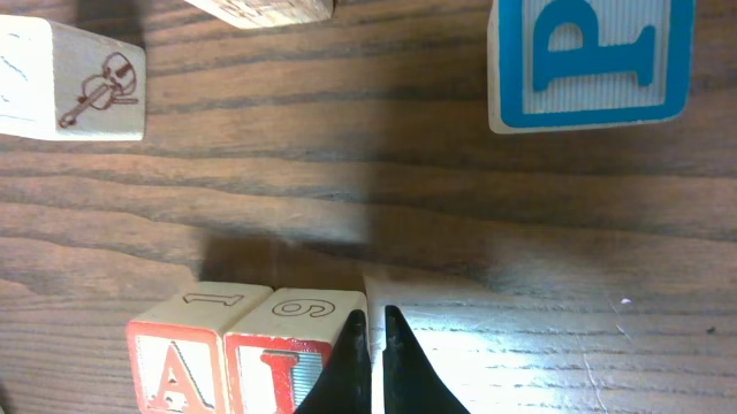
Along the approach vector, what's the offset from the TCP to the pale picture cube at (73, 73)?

Something like 3.1 cm.

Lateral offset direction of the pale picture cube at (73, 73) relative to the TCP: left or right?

That's left.

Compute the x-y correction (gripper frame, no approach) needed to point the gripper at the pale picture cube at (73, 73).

Shift 7.7 cm left and 6.2 cm up.

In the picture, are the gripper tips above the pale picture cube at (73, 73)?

No.

